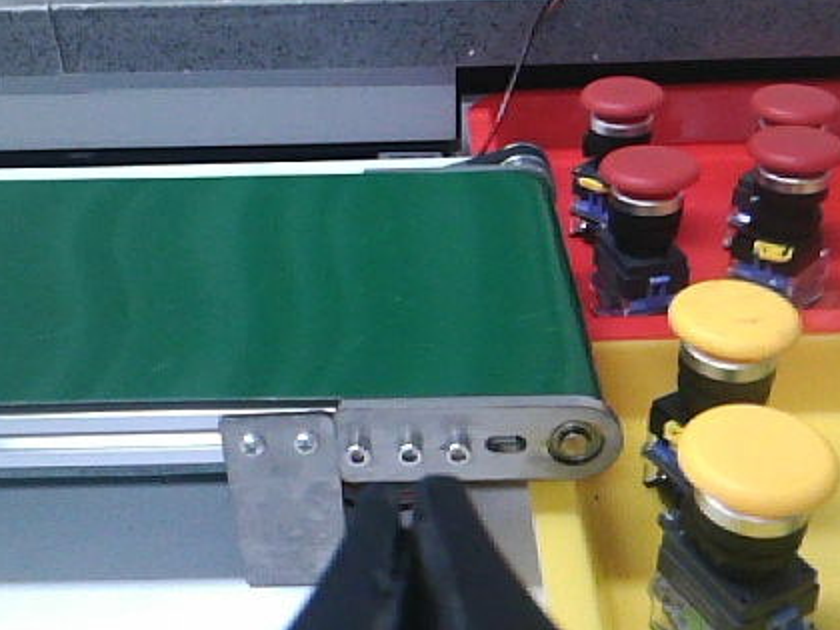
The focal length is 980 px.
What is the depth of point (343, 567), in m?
0.091
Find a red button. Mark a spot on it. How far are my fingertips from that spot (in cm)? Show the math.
Where the fingertips would meet: at (426, 559), depth ≈ 11.7 cm
Red button: at (651, 173), depth ≈ 38.3 cm
Ahead = object depth − fingertip depth = 38.3 − 11.7 = 26.6 cm
Right of the fingertips ≈ 9.4 cm
Down from the fingertips ≈ -7.7 cm
Distance = √(ahead² + right² + down²) = √(26.6² + 9.4² + (-7.7)²) = 29.2 cm
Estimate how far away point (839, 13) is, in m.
0.532
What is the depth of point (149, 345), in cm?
31.2
